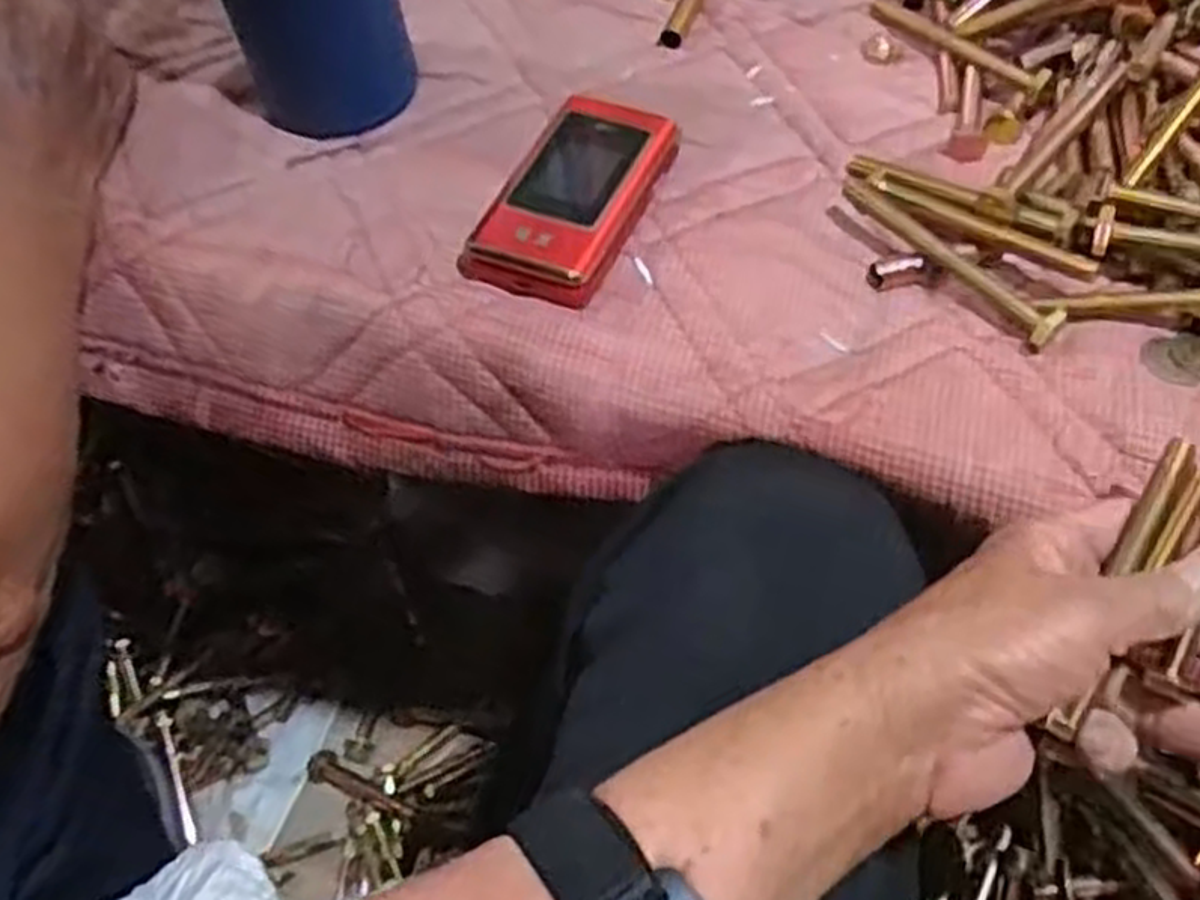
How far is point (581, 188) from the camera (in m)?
0.464
